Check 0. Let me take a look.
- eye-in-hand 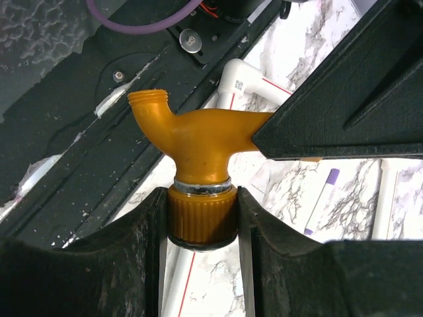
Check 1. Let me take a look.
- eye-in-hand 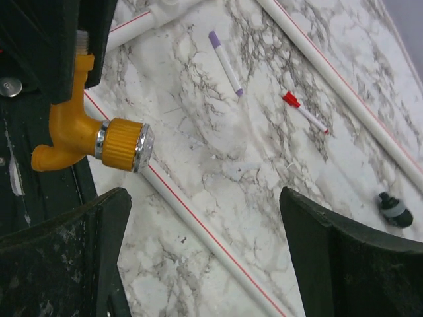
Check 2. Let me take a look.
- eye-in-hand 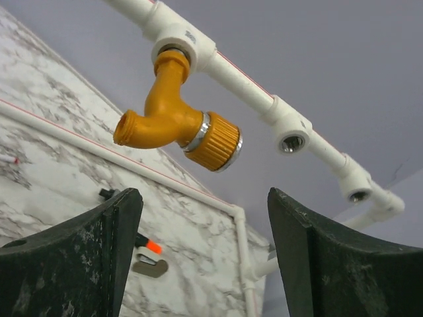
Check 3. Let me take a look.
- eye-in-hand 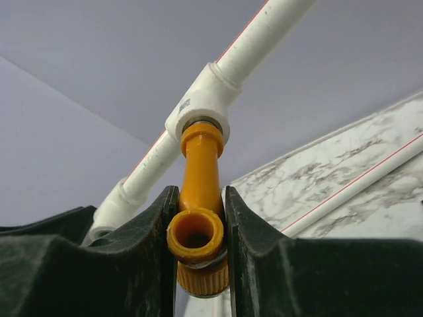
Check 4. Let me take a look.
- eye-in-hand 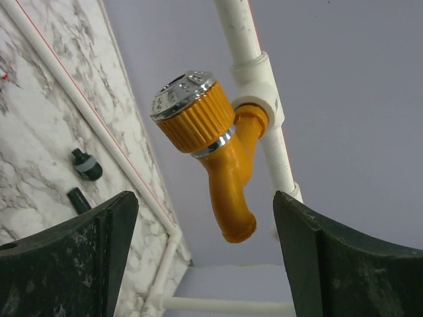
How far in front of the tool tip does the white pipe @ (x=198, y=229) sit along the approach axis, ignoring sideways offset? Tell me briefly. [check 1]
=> 76 mm.
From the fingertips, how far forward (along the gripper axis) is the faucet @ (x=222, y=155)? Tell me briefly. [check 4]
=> Estimated 8 mm.
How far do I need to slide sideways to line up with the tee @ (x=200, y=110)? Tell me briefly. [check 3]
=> Best guess: 3 mm to the left.
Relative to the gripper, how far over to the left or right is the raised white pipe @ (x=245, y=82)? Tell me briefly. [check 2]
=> Roughly 38 mm to the right.
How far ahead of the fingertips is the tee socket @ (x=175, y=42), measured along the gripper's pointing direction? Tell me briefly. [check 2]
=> 119 mm along the approach axis.
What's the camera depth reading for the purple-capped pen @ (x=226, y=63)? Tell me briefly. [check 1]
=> Around 442 mm.
